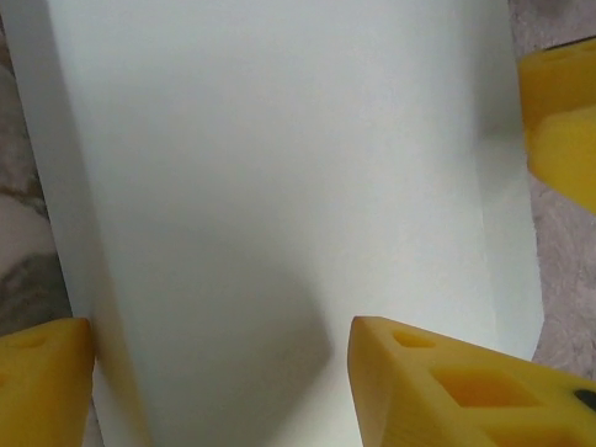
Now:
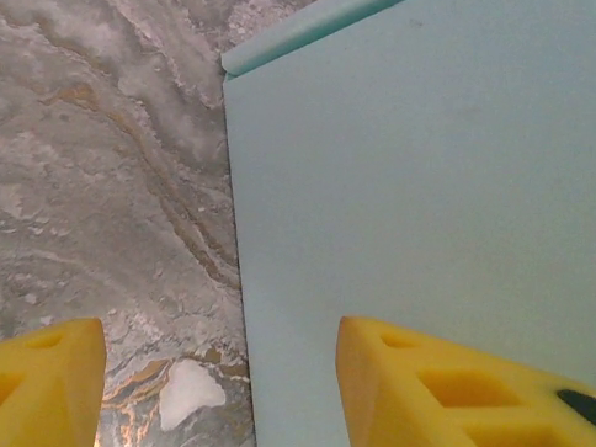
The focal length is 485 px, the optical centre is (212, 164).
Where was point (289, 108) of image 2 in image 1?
out of view
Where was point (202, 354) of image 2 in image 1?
[21, 187]
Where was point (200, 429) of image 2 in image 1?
[33, 284]
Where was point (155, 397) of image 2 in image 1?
out of view
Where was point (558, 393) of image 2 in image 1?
on the gripper
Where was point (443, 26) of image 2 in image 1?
out of view
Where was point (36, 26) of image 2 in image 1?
out of view
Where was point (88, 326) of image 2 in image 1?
on the gripper
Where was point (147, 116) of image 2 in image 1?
out of view
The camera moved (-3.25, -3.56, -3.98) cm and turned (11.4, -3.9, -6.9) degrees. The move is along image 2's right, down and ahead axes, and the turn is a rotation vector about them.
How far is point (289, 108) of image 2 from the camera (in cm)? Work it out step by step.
Same point in image 1: out of view, so can't triangulate
Depth: about 13.3 cm
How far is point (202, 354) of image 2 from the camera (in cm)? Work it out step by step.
Same point in image 1: (21, 187)
Lens distortion: small
With the camera's turn undone = (21, 187) rotated by (-11.4, 3.9, 6.9) degrees = (47, 262)
Shift in x = 47 - 202 = -155 px
Pixels from centre = 47 - 212 = -165 px
Depth = (focal length * move right - pixels from centre * move ahead) / shift = (485 * (-3.25) - (-165) * (-3.98)) / (-155) = (-1576.25 - 656.7) / (-155) = -2232.95 / (-155) = 14.4 cm
